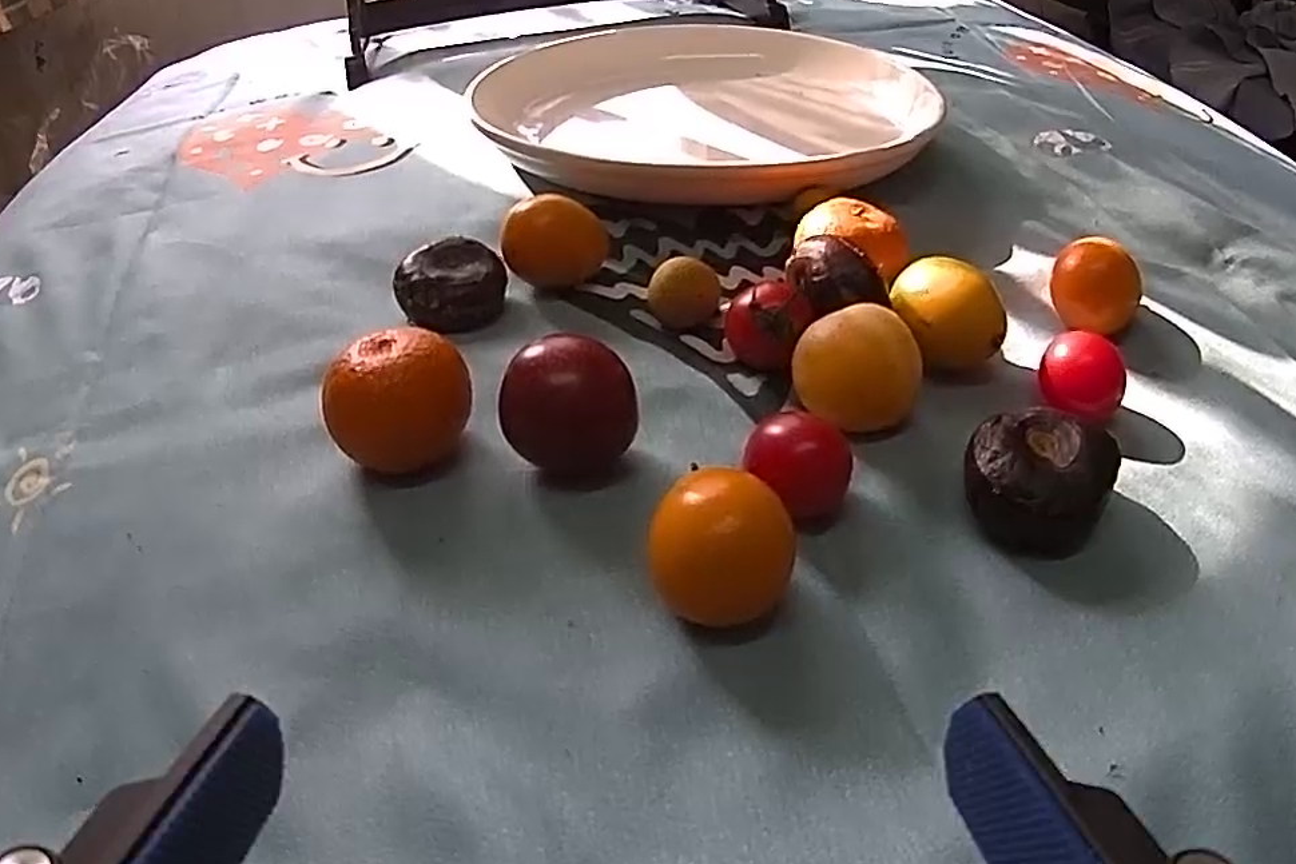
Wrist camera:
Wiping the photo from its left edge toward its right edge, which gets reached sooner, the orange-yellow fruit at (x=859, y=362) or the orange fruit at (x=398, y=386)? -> the orange fruit
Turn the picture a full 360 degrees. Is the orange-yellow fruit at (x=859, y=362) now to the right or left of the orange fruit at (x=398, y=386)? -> right
